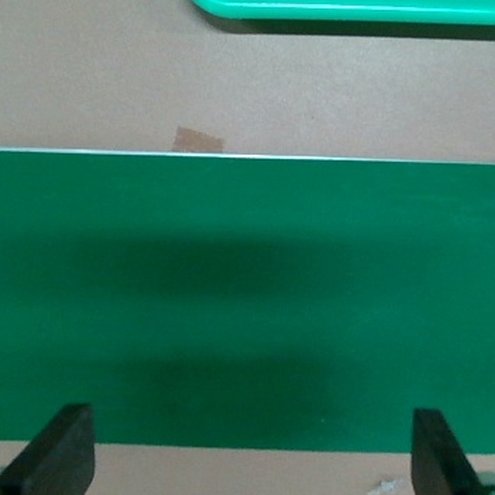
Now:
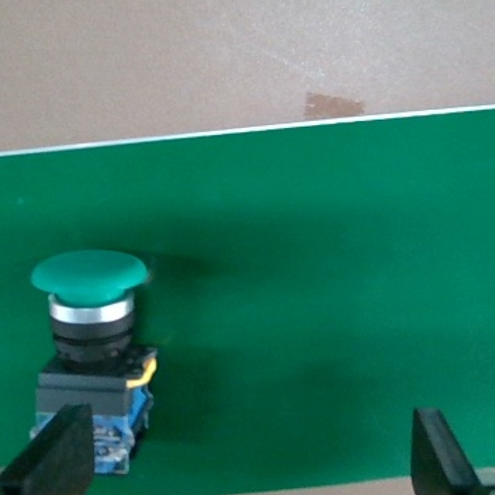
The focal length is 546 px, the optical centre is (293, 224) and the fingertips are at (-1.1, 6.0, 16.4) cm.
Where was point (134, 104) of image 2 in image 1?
[37, 119]
